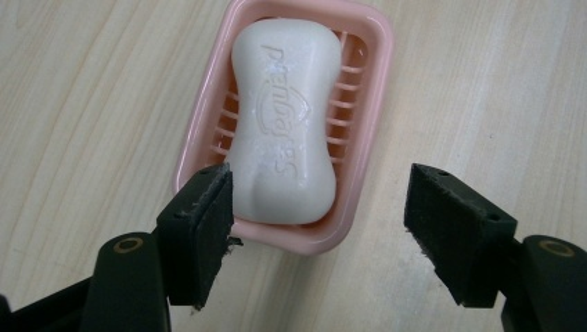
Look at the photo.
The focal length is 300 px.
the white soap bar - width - 1.4 inches
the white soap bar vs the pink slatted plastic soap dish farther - the pink slatted plastic soap dish
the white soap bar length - 3.5 inches
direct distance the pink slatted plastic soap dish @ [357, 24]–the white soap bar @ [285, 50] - 1.8 inches
